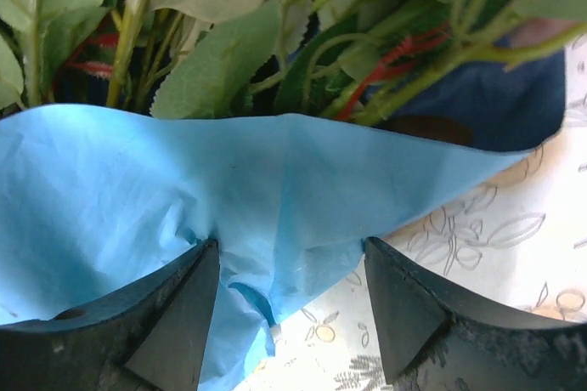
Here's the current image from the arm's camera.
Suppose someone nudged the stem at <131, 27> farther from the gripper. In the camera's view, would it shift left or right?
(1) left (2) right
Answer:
1
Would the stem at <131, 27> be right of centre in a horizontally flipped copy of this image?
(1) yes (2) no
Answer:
1
